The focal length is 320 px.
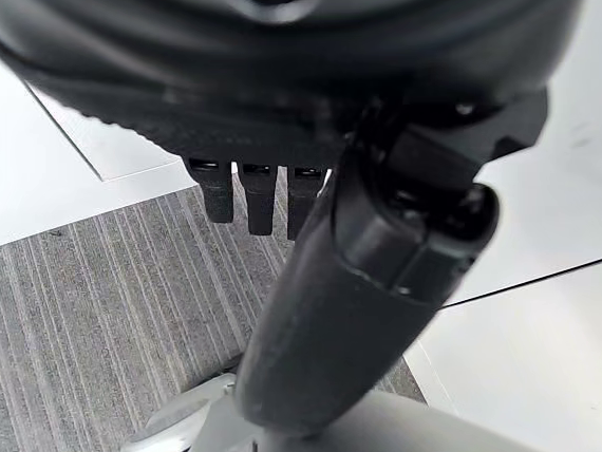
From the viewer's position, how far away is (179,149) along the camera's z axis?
82 mm

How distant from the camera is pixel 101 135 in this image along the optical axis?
0.475 metres

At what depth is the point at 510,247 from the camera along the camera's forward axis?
1.114ft

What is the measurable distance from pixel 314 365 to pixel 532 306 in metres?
0.382

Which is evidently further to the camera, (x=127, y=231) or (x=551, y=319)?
(x=127, y=231)

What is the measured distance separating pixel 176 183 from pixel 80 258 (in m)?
0.226

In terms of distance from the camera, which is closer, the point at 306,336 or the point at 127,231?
the point at 306,336

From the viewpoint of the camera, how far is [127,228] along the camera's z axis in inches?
25.15

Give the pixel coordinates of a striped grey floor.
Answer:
(73, 327)

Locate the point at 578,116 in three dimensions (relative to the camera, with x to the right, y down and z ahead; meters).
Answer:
(0.202, -0.079, 0.231)

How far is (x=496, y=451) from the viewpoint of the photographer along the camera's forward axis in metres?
0.066

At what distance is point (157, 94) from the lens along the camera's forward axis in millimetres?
54

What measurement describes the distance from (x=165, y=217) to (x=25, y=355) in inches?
13.25

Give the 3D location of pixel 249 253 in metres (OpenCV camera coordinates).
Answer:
(-0.103, 0.057, 0.638)

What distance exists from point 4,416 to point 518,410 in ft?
2.713

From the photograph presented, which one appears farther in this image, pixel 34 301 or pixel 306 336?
pixel 34 301

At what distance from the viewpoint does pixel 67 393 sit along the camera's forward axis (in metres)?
0.546

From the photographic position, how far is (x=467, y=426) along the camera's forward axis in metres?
0.078
